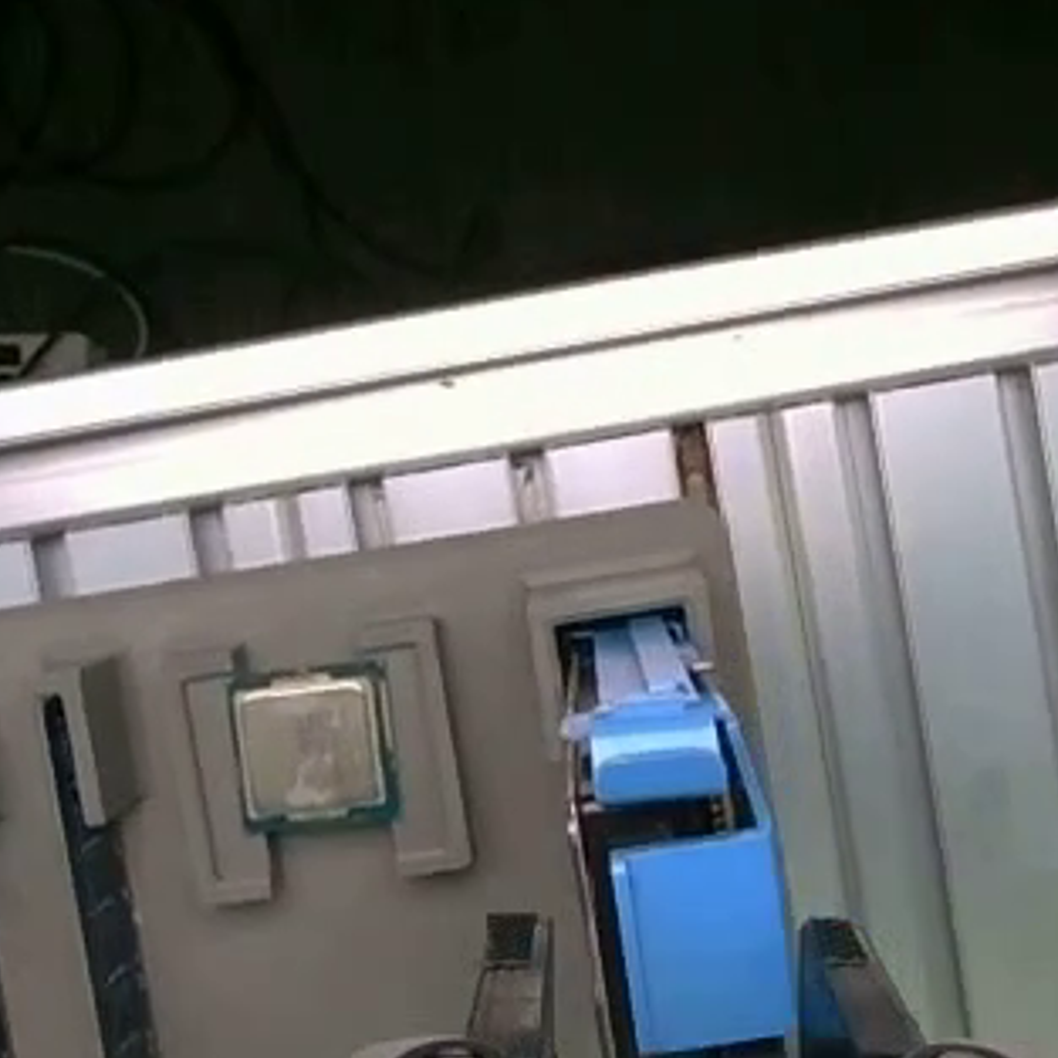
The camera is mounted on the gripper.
Give your best guess for how wide the processor chip located at (312, 745) is. About 0.035 metres, judging by the image.
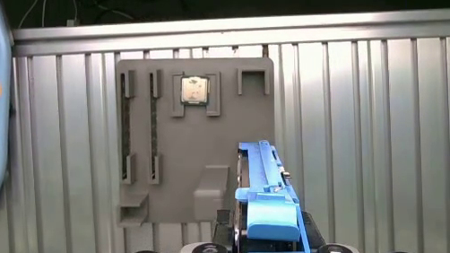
Give your best guess for how wide the grey parts tray located at (186, 111) is. About 0.198 metres, judging by the image.
